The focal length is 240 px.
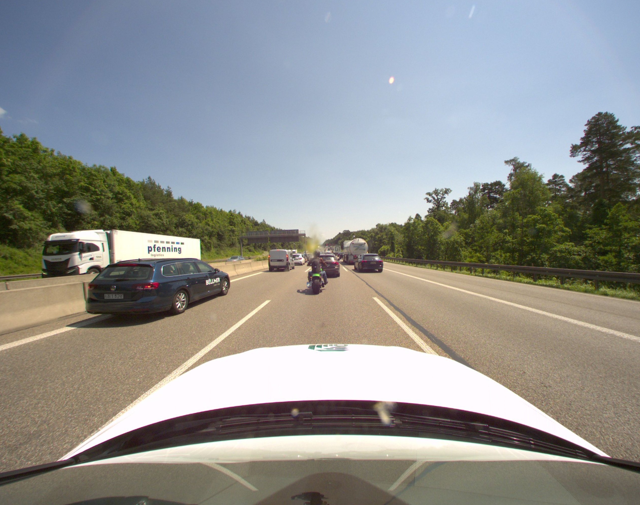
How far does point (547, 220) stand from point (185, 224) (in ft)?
230

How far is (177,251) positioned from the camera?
2872 centimetres

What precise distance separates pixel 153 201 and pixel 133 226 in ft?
44.1

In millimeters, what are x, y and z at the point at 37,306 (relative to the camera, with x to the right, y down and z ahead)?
(-6366, 1202, 5661)

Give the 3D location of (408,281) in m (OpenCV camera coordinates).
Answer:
(4.59, 1.48, 12.60)

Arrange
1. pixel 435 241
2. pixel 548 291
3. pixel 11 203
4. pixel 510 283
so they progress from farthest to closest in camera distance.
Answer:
pixel 435 241 → pixel 11 203 → pixel 510 283 → pixel 548 291

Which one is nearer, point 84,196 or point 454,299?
point 454,299

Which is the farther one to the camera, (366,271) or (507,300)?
(366,271)

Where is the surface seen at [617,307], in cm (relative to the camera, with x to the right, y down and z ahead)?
(765, 140, 613)

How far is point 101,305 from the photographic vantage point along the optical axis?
17.3 feet

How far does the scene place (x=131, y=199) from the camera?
46329mm

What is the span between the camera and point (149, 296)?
5474mm

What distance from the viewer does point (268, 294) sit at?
29.6ft

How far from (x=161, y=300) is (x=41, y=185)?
4059cm

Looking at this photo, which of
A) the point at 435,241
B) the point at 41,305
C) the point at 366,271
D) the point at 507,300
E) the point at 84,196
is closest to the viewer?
the point at 41,305

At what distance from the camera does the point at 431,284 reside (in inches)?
443

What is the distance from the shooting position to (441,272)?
717 inches

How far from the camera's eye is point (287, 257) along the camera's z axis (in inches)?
816

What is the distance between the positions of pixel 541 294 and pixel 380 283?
19.8 feet

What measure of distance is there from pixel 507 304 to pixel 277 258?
1650 centimetres

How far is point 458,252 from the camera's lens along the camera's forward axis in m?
34.9

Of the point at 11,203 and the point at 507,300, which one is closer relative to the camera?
the point at 507,300

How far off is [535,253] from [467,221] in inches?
1082
